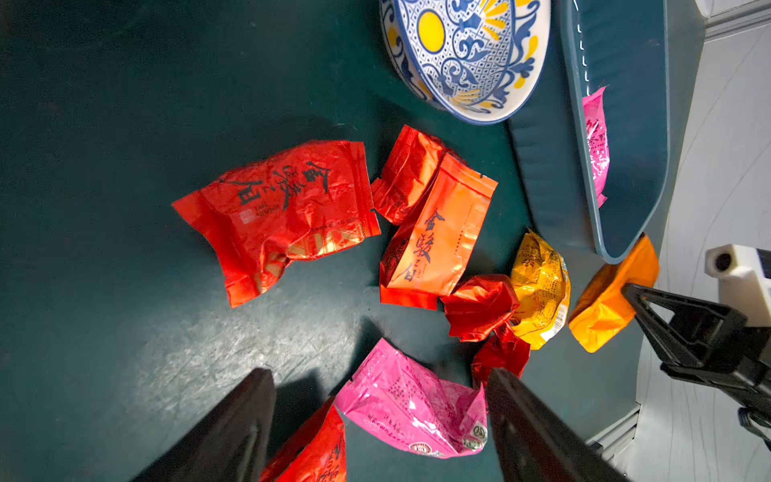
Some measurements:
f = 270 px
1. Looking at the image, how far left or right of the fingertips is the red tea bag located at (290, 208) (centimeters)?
4 centimeters left
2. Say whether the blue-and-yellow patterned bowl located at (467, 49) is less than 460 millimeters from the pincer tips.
Yes
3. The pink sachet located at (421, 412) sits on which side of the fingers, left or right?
Right
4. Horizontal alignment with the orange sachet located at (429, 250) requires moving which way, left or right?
Right
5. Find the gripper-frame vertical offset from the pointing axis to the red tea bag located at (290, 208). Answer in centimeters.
4 centimeters up
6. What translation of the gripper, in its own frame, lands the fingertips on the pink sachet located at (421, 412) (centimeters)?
3 centimeters right / 9 centimeters down / 5 centimeters forward
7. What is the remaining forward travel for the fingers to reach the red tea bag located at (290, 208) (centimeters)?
6 centimeters
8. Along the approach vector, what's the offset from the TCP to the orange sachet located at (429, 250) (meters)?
0.09 meters
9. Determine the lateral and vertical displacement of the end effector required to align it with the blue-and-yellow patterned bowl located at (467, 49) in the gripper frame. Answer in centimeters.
6 centimeters right / 11 centimeters up
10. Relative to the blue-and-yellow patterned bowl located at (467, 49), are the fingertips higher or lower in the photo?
Lower
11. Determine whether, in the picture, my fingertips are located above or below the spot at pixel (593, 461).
Above
